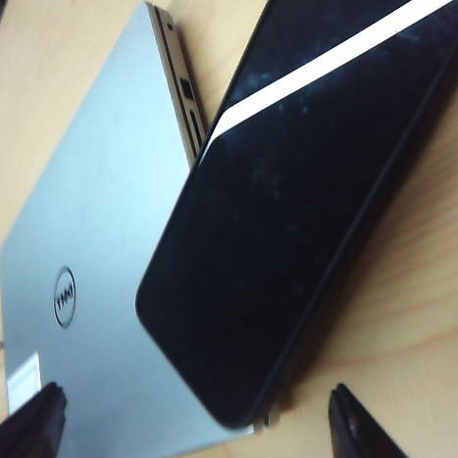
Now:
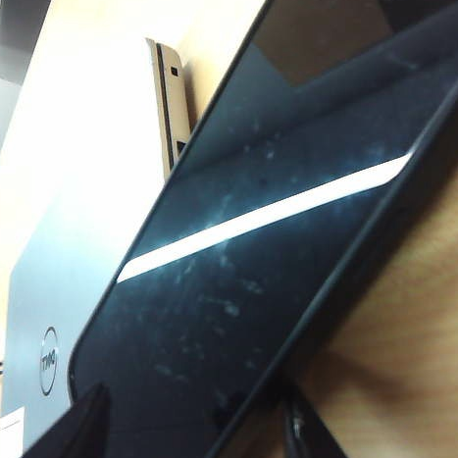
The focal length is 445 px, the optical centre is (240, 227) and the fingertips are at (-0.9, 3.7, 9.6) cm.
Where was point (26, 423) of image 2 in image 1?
[43, 363]
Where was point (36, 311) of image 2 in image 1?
[40, 265]
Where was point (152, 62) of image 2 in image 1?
[152, 20]
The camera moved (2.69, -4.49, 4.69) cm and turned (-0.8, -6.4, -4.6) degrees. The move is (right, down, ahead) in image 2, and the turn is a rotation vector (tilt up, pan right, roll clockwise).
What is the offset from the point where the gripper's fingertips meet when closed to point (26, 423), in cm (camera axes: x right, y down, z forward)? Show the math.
In image 1: (43, 363)
Lens distortion: small
Corrected for the turn = (43, 363) rotated by (0.8, 6.4, 4.6) degrees = (91, 337)
Disparity in y = 337 - 423 = -86 px
Pixels from centre = 337 - 227 = 110 px
Depth = (focal length * move down - pixels from centre * move ahead) / disparity = (445 * (-4.49) - 110 * 4.69) / (-86) = (-1998.05 - 515.9) / (-86) = -2513.95 / (-86) = 29.2 cm
Right of the camera = (x - centre x) * depth / focal length = (26 - 240) * 29.2 / 445 = -14.0 cm
Down from the camera = (y - centre y) * depth / focal length = (423 - 227) * 29.2 / 445 = 12.9 cm
From the fingertips = (right, down, depth) - fingertips = (-14.0, 12.9, 29.2) - (-0.9, 3.7, 9.6) = (-13.1, 9.2, 19.6) cm
Between the fingers? no
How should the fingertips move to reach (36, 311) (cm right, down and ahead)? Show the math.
In image 1: (40, 265)
Lens distortion: small
Corrected for the turn = (40, 265) rotated by (0.8, 6.4, 4.6) degrees = (95, 244)
Disparity in y = 244 - 311 = -67 px
Pixels from centre = 244 - 227 = 17 px
Depth = (focal length * move down - pixels from centre * move ahead) / disparity = (445 * (-4.49) - 17 * 4.69) / (-67) = (-1998.05 - 79.73) / (-67) = -2077.78 / (-67) = 31.0 cm
Right of the camera = (x - centre x) * depth / focal length = (36 - 240) * 31.0 / 445 = -14.2 cm
Down from the camera = (y - centre y) * depth / focal length = (311 - 227) * 31.0 / 445 = 5.9 cm
From the fingertips = (right, down, depth) - fingertips = (-14.2, 5.9, 31.0) - (-0.9, 3.7, 9.6) = (-13.3, 2.2, 21.4) cm
Between the fingers? no
